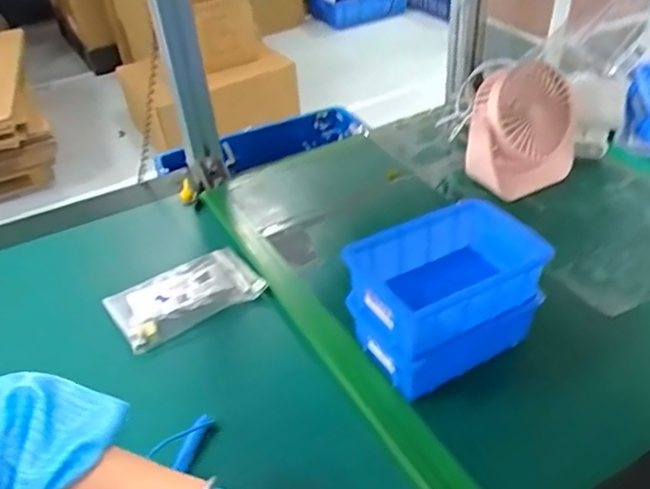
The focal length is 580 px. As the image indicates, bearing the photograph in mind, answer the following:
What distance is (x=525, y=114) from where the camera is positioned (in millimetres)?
640

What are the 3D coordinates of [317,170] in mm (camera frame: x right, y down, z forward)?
(-9, -94, 740)

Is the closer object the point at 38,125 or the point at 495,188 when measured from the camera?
the point at 495,188

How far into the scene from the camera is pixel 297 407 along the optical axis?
1.976 feet

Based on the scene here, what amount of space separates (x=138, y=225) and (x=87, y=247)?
0.063 meters

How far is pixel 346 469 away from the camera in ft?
1.983

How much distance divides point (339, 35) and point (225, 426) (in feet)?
7.796

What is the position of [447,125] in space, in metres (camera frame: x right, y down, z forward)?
(0.167, -0.162, 0.788)

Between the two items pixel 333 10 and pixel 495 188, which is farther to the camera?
pixel 333 10

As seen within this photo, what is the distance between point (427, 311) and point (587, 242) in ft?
0.979

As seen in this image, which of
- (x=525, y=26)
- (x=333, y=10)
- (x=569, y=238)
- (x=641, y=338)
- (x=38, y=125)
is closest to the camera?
(x=641, y=338)

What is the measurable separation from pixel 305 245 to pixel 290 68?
1.505 meters

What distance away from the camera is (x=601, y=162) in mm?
722

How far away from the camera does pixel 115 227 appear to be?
0.687 meters

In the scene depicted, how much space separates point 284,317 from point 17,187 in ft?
4.674

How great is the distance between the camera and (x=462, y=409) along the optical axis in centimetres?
53.4

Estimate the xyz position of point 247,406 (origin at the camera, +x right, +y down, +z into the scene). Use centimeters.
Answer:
(-7.9, 16.5, 59.0)

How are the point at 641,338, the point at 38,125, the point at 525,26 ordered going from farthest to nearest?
1. the point at 38,125
2. the point at 525,26
3. the point at 641,338

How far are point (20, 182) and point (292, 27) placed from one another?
1.397 meters

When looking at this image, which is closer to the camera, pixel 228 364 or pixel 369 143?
pixel 228 364

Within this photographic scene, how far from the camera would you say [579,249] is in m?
0.612

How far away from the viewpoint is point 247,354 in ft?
1.896

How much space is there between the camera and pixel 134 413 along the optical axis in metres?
0.545
